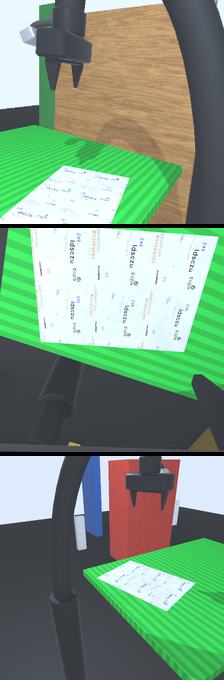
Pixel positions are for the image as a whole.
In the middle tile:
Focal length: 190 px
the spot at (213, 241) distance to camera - 30.8 cm
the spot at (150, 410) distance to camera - 146.2 cm
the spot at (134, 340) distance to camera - 38.5 cm
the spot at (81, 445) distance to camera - 165.1 cm
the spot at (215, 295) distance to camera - 34.7 cm
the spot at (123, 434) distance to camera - 158.6 cm
